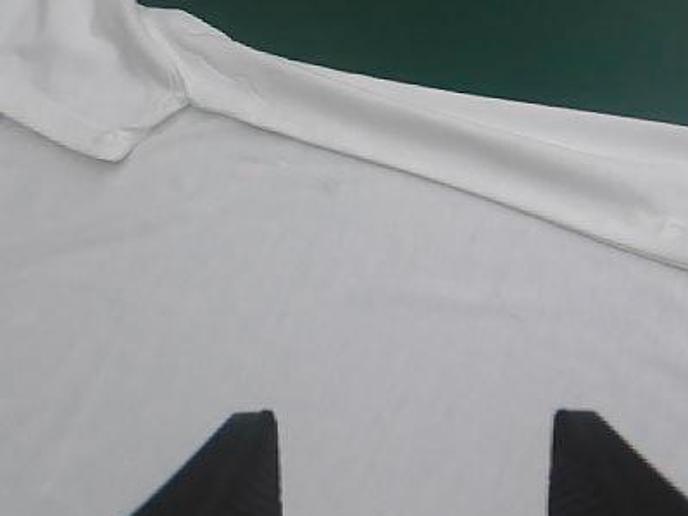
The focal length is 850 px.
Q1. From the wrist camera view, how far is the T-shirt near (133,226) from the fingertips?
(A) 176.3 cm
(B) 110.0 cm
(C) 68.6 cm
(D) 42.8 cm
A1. (D)

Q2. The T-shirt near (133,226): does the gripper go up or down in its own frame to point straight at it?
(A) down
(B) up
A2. (A)

